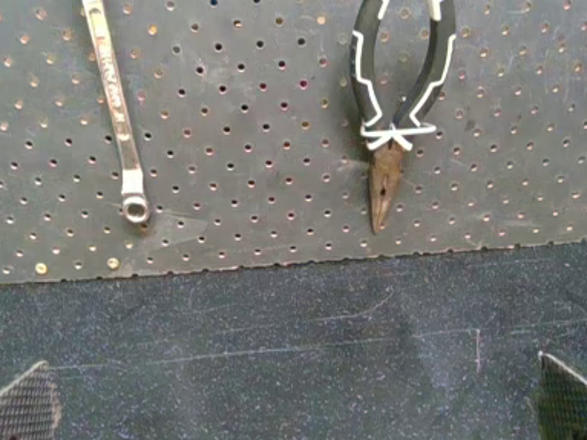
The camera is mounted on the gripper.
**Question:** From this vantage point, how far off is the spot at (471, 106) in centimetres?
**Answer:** about 33.2 cm

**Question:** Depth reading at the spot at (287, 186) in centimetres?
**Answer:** about 34.7 cm

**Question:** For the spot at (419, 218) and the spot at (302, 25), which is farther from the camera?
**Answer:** the spot at (419, 218)

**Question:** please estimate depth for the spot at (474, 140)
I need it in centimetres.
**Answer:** about 34.2 cm

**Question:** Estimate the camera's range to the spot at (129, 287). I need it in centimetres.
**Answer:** about 35.8 cm

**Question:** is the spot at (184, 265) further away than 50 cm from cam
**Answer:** nope

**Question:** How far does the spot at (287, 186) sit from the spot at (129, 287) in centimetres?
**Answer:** about 13.5 cm

